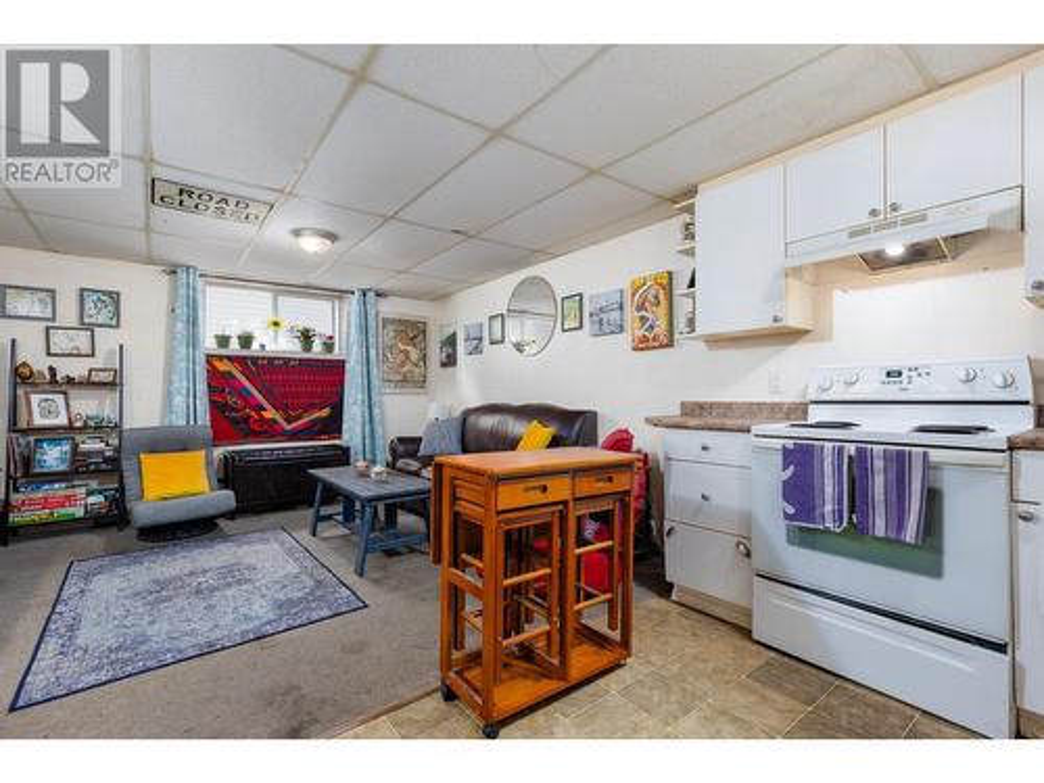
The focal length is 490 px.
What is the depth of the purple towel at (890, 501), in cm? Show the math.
Edges: (891, 446), (891, 541)
True span ≈ 32.7 cm
Span in the image = 541 - 446 = 95 px
Depth = focal length × true span / span in the image = 490 × 32.7 / 95 = 168.7 cm
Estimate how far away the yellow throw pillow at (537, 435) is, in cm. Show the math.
Edges: (536, 420), (522, 451)
True span ≈ 26.0 cm
Span in the image = √((536 - 522)² + (451 - 420)²) = 34 px
Depth = focal length × true span / span in the image = 490 × 26.0 / 34 = 374.7 cm
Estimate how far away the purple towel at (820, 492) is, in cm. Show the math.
Edges: (817, 442), (817, 530)
True span ≈ 34.0 cm
Span in the image = 530 - 442 = 88 px
Depth = focal length × true span / span in the image = 490 × 34.0 / 88 = 189.3 cm
